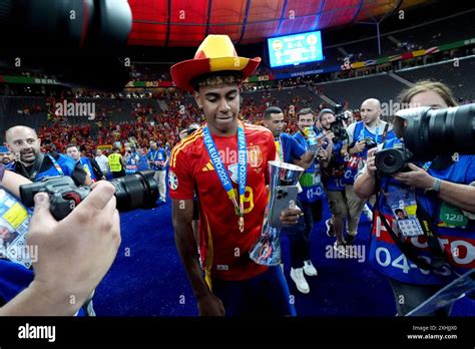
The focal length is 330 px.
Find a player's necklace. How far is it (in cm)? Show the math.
Position in the image: (224, 171)
Edge pixels: (206, 125), (244, 230)
Apparent size = sqrt((244 - 206)^2 + (230 - 125)^2) = 112 px
Physical size: about 41.2 cm
Distance = focal length * physical size / apparent size = 330 * 41.2 / 112 = 121.4 cm
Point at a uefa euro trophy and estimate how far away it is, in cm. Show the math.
Position in the image: (275, 210)
Edge pixels: (263, 264), (288, 163)
Apparent size = sqrt((288 - 263)^2 + (264 - 163)^2) = 104 px
Physical size: about 33.5 cm
Distance = focal length * physical size / apparent size = 330 * 33.5 / 104 = 106.3 cm
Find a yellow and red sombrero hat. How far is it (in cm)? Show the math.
Position in the image: (211, 61)
Edge pixels: (170, 72), (260, 57)
Apparent size = sqrt((260 - 170)^2 + (72 - 57)^2) = 91 px
Physical size: about 34.0 cm
Distance = focal length * physical size / apparent size = 330 * 34.0 / 91 = 123.3 cm
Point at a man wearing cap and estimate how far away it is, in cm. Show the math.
Position in the image: (223, 190)
Edge pixels: (209, 35), (238, 314)
Apparent size = sqrt((238 - 209)^2 + (314 - 35)^2) = 281 px
Physical size: about 106.7 cm
Distance = focal length * physical size / apparent size = 330 * 106.7 / 281 = 125.3 cm
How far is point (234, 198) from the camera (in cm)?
123.1
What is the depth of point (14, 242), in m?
1.20
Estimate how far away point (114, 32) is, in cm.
53.6
